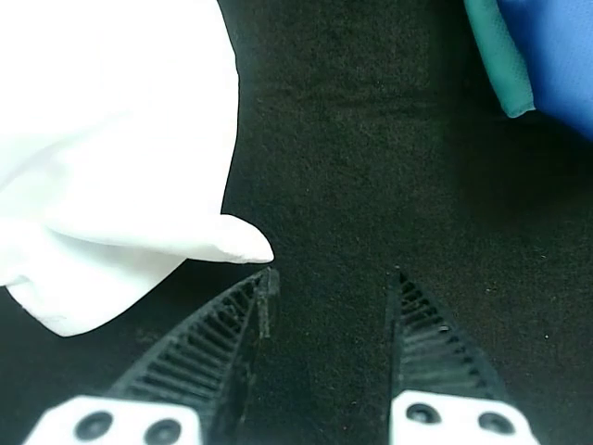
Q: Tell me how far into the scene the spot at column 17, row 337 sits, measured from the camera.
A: 0.177 m.
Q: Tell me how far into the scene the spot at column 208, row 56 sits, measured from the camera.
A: 0.162 m.
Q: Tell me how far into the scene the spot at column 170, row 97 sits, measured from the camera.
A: 0.159 m.
